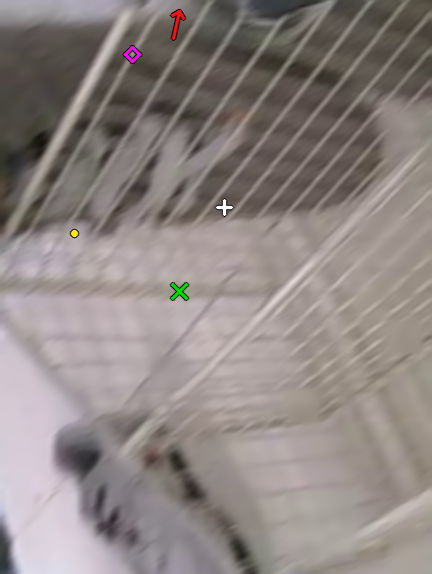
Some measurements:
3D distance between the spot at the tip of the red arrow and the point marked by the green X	15.4 cm
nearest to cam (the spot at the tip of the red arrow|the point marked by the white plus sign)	The spot at the tip of the red arrow
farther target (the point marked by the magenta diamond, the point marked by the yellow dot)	The point marked by the yellow dot
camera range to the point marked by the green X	38.2 cm
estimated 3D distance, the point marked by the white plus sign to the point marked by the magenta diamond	11.3 cm
